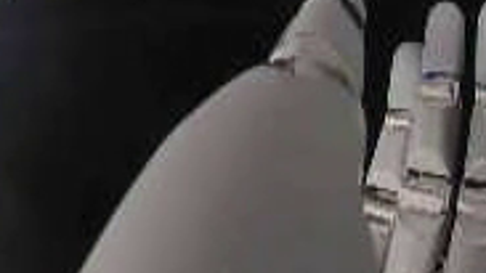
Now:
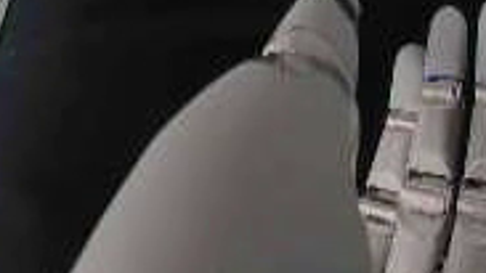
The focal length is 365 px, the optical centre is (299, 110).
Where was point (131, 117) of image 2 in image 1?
[123, 106]
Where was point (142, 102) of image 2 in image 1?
[134, 90]
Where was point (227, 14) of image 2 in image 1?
[219, 4]
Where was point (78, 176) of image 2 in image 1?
[69, 164]
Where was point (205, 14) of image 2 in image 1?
[198, 3]
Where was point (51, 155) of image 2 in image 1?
[42, 142]
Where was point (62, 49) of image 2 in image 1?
[53, 36]
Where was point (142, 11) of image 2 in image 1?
out of view
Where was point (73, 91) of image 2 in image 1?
[64, 79]
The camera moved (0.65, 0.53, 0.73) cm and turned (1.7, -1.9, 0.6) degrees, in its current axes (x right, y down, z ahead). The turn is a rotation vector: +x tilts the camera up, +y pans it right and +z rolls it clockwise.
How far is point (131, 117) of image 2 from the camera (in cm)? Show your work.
In image 1: (123, 106)
Lens distortion: too large to triangulate
Depth by eye: about 71.9 cm
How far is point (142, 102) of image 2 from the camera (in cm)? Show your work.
In image 1: (134, 90)
Lens distortion: too large to triangulate
Depth by eye: about 71.7 cm
